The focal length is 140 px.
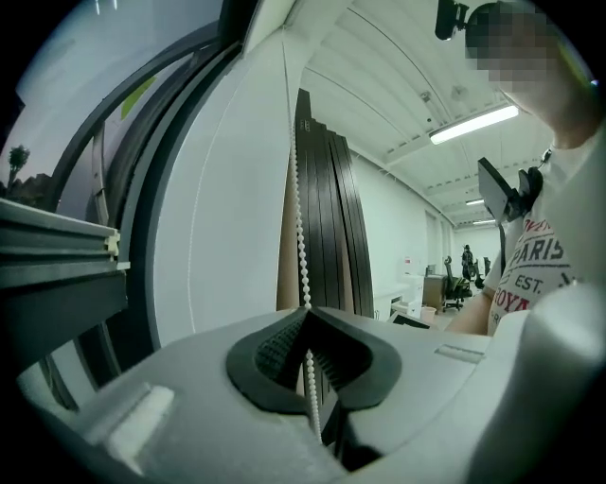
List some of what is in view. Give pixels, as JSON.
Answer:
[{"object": "beads", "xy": [301, 237]}]

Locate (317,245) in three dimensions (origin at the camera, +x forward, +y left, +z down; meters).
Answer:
(0.520, -0.050, 0.017)

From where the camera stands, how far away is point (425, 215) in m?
3.108

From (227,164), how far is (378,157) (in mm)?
2627

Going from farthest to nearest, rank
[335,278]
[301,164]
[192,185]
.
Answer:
[335,278]
[301,164]
[192,185]

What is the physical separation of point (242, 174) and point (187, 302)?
278 mm

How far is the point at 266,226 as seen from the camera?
290 millimetres

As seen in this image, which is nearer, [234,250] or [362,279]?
[234,250]

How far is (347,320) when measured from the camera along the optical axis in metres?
0.083

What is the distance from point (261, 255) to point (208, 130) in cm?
31.2

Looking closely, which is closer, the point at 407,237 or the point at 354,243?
the point at 354,243

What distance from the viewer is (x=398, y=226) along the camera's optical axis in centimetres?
237.1

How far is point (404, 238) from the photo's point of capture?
96.21 inches

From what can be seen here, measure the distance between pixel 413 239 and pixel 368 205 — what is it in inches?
60.22

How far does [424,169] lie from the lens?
2.235m

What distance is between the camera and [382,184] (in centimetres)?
227.9

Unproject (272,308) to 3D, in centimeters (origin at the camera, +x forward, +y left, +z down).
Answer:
(27.9, 6.6, 14.2)

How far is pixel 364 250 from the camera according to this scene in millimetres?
634
